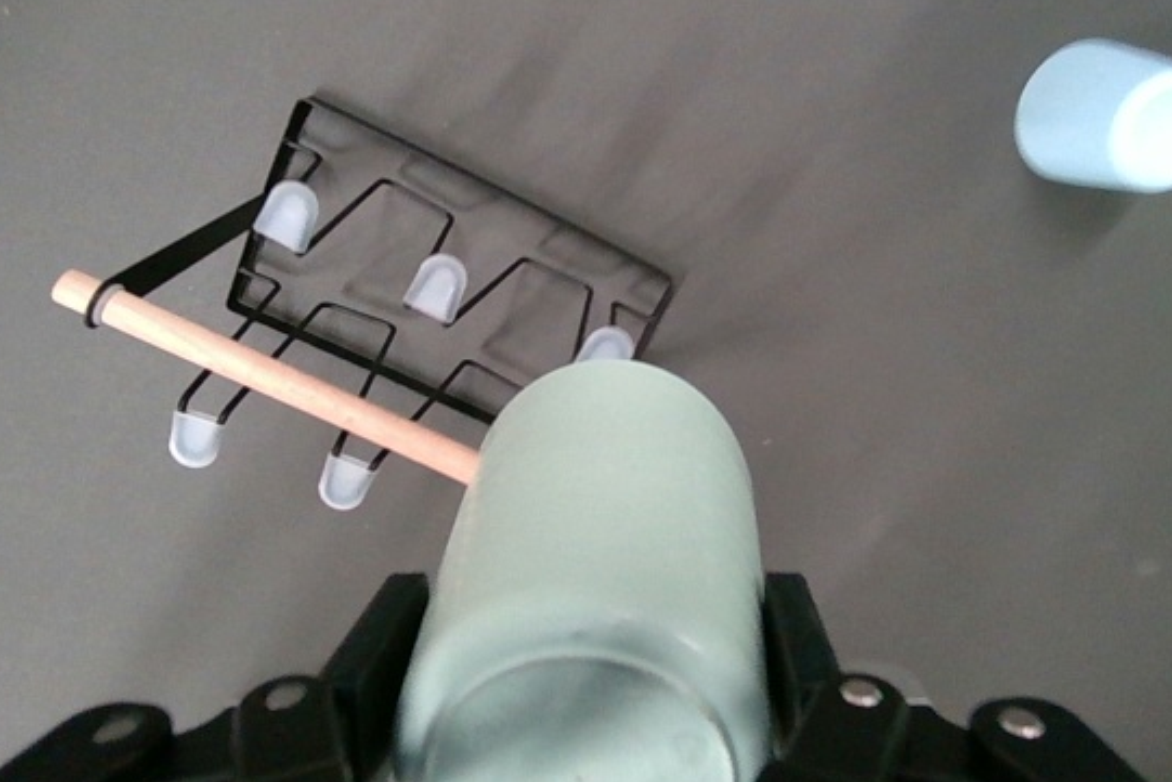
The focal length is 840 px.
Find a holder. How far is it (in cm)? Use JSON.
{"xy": [456, 293], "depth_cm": 32.9}
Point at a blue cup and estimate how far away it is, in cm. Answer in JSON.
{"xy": [1123, 118], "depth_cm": 38.8}
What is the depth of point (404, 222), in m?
0.47
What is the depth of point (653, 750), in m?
0.12
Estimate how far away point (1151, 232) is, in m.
0.50
